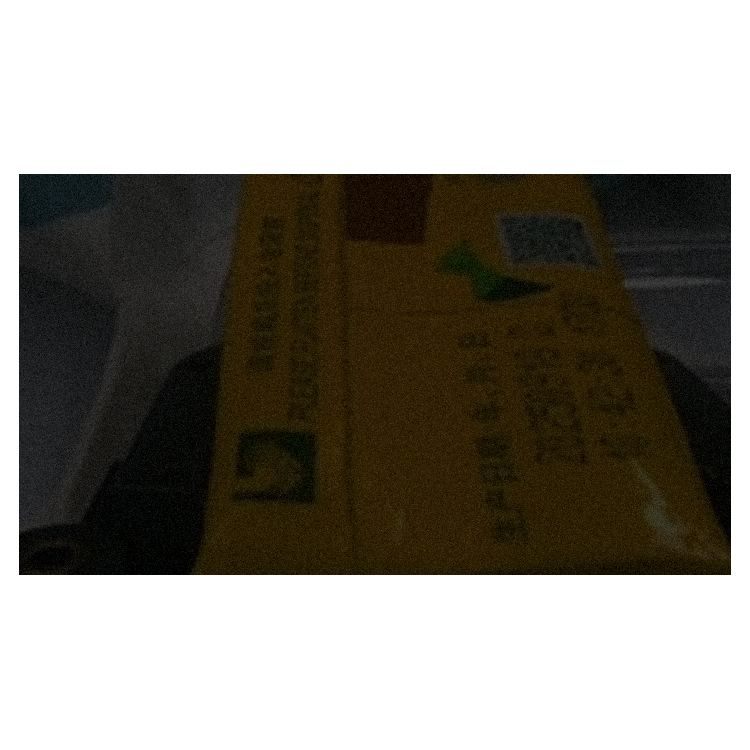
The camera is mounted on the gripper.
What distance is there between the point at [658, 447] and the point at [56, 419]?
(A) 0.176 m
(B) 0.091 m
A
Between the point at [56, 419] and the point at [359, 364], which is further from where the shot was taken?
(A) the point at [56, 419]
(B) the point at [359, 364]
A
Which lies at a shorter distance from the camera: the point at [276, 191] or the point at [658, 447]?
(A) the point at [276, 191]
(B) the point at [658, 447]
B
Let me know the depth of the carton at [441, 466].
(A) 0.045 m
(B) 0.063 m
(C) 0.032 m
B
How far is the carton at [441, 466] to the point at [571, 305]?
0.024 m
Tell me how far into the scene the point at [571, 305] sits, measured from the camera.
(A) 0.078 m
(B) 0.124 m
A
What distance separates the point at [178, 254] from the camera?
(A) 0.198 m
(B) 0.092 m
A
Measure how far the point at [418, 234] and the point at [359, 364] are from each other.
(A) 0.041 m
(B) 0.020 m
B
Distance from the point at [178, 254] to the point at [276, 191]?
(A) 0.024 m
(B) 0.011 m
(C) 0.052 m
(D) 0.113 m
D
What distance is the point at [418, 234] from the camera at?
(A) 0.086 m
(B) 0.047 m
A
